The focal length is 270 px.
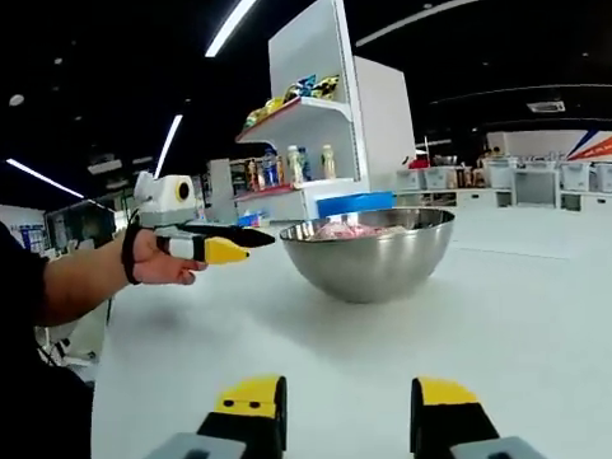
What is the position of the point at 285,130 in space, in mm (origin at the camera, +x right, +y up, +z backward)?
(-126, 554, -1433)

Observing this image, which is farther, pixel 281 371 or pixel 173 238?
pixel 173 238

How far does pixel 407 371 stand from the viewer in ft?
0.532

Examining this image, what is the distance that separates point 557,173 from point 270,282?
2.191 m

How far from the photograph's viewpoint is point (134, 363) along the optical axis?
22.0 centimetres

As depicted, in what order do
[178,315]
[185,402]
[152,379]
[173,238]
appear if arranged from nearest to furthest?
[185,402], [152,379], [173,238], [178,315]

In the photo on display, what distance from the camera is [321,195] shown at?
1.126 meters

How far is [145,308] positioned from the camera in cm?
38.6

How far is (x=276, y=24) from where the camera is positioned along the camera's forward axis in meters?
2.363

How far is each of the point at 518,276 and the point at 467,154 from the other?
6.745 meters

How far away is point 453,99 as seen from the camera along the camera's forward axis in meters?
4.327

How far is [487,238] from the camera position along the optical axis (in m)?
0.458

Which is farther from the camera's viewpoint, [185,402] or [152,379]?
[152,379]

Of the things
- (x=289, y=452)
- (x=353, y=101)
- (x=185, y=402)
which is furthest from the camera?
(x=353, y=101)

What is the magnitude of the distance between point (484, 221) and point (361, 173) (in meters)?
0.719

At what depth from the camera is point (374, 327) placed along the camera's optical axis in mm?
236

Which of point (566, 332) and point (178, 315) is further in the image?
point (178, 315)

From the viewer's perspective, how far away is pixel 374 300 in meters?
0.256

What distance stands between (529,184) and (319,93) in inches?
70.46

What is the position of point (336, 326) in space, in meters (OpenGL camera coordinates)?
(0.029, -0.096, -0.253)

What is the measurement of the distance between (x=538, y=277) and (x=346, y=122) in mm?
1148

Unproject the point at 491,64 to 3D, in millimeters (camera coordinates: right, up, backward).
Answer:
(2683, 2668, -2802)

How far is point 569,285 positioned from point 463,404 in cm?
28.7
